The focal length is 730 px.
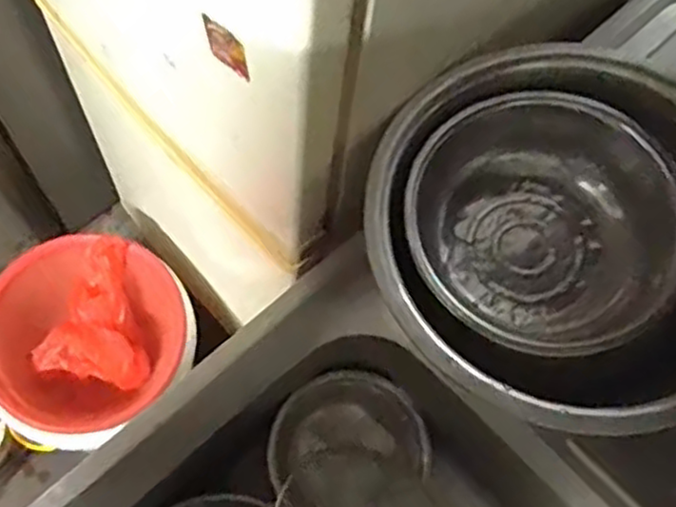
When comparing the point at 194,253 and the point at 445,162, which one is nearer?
the point at 445,162

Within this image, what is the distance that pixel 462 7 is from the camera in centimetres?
58.1

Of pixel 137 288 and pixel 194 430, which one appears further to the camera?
pixel 137 288

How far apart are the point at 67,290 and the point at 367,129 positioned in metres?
0.689

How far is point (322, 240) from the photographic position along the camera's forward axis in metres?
0.750

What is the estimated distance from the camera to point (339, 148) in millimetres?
648

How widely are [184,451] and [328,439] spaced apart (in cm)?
19.3

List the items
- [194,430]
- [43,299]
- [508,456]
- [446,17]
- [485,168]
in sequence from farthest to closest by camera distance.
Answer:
[43,299] → [508,456] → [485,168] → [194,430] → [446,17]

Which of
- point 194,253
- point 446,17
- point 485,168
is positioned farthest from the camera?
point 194,253

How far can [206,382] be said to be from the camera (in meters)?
0.636

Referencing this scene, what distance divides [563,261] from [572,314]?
0.084m

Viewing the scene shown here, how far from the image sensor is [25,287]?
111.3 cm

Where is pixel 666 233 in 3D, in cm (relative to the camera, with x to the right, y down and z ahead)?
(26.8, -1.6, 62.0)

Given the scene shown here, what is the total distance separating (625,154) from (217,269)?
0.819 meters

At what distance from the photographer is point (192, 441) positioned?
63.8 cm

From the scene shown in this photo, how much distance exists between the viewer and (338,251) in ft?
2.249

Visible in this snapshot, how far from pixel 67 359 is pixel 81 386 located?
0.085 meters

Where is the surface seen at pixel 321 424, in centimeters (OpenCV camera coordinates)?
(-1.8, 18.5, 78.6)

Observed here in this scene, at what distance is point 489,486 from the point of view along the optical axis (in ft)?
2.667

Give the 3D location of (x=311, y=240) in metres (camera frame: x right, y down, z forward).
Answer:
(-0.028, -0.013, 0.744)

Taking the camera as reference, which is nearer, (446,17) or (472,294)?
(446,17)

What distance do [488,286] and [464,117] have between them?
0.160 m

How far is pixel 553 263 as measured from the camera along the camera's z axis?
739 millimetres
